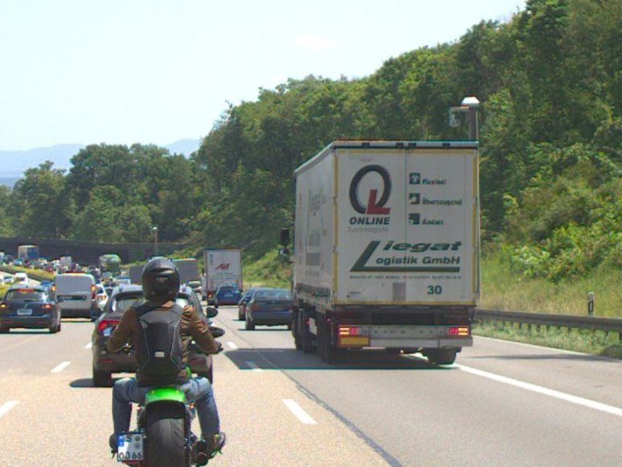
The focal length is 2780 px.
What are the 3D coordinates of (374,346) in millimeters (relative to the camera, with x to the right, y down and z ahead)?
(1105, 1952, 48391)

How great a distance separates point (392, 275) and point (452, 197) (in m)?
1.70

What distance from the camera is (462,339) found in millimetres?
48398

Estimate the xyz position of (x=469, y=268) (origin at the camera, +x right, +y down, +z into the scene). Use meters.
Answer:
(2.77, 0.61, 48.49)

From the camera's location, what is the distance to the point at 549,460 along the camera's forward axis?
22971 mm

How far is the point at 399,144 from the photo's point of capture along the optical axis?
48.4 m

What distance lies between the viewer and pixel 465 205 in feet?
159

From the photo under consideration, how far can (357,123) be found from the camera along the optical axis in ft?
159

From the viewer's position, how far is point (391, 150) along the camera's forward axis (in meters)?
48.5

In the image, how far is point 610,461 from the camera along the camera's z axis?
22709 millimetres

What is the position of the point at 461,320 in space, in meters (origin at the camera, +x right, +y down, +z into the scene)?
(2.62, 1.51, 48.71)

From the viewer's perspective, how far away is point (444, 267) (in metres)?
48.5

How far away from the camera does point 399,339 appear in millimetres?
48398
